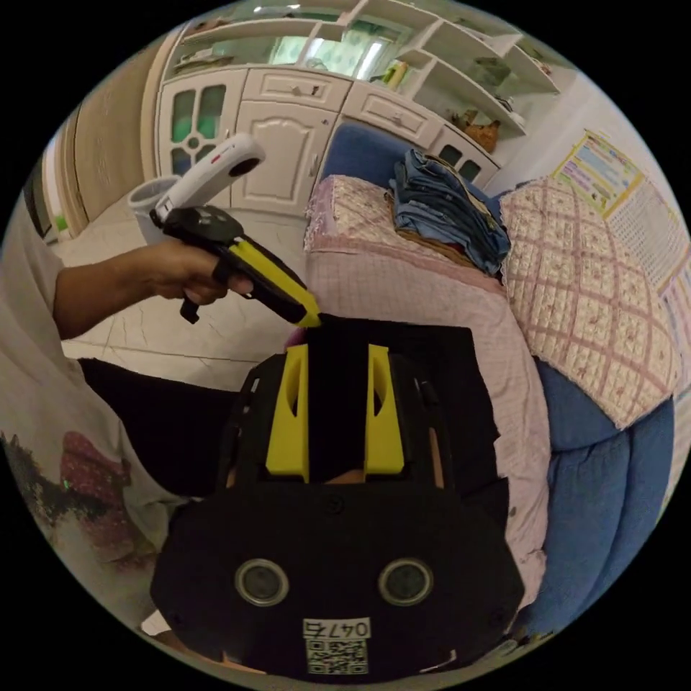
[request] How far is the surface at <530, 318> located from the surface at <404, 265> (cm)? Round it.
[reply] 54
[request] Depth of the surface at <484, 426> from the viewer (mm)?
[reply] 368
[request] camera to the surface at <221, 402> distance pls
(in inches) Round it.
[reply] 11
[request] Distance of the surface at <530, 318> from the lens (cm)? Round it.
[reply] 57
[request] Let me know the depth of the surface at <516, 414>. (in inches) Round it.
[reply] 17
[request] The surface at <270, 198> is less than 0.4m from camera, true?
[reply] no
